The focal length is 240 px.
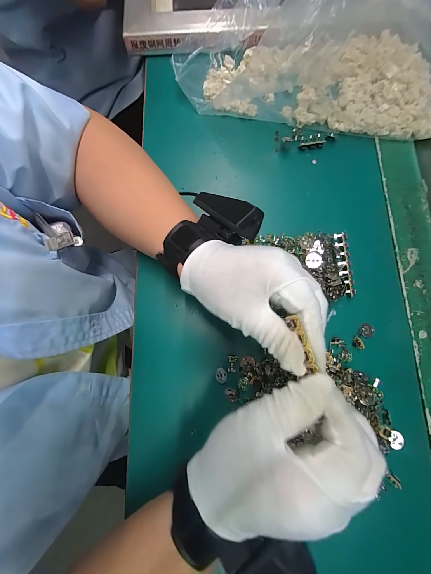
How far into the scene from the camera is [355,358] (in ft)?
0.83

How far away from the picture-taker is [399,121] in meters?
0.30

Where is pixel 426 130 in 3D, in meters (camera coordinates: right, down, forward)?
(0.270, -0.200, 0.305)

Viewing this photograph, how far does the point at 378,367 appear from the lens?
10.02 inches

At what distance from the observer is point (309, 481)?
4.80 inches

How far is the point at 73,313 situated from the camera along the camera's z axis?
0.701 ft

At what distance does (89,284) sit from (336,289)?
259mm

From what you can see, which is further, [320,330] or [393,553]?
[393,553]

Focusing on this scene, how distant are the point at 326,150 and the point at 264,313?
26.8 cm

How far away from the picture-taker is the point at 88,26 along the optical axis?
0.40m

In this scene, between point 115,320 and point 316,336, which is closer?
point 316,336

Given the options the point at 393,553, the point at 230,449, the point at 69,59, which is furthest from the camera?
the point at 69,59

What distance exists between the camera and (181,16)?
12.70 inches

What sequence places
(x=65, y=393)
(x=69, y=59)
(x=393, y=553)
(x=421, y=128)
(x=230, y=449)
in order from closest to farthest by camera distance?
1. (x=230, y=449)
2. (x=65, y=393)
3. (x=393, y=553)
4. (x=421, y=128)
5. (x=69, y=59)

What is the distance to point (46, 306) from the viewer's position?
0.19 meters

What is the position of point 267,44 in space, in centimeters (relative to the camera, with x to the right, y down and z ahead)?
(7.2, -33.5, 32.8)

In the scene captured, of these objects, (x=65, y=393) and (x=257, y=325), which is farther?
(x=65, y=393)

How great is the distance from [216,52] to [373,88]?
215 mm

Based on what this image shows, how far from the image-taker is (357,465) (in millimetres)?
119

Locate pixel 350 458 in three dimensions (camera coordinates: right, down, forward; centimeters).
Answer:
(6.9, 8.7, 12.1)

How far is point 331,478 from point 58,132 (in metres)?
0.33

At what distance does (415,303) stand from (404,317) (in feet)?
0.07

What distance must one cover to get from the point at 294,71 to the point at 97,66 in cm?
38.9
